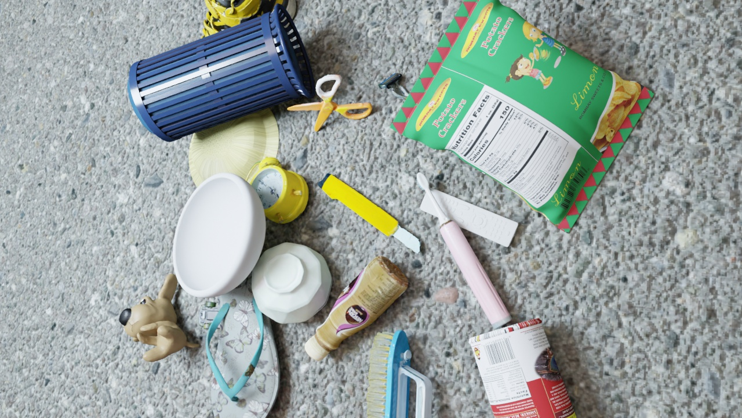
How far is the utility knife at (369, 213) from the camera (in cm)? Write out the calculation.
Edge pixels: (322, 180), (420, 245)
True size parallel to the image plane ≈ 16.8 cm
Size in the image = √((420 − 322)² + (245 − 180)²) = 118 px
Focal length ≈ 530 px
Depth = focal length × true size ÷ size in the image = 530 × 16.8 ÷ 118 = 75.5 cm
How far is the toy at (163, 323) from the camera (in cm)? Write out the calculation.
Edge pixels: (169, 273), (193, 347)
True size parallel to the image plane ≈ 12.2 cm
Size in the image = √((193 − 169)² + (347 − 273)²) = 78 px
Depth = focal length × true size ÷ size in the image = 530 × 12.2 ÷ 78 = 82.9 cm
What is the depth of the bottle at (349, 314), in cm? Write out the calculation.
Edge pixels: (308, 355), (397, 266)
True size parallel to the image plane ≈ 16.9 cm
Size in the image = √((397 − 308)² + (355 − 266)²) = 126 px
Depth = focal length × true size ÷ size in the image = 530 × 16.9 ÷ 126 = 71.1 cm
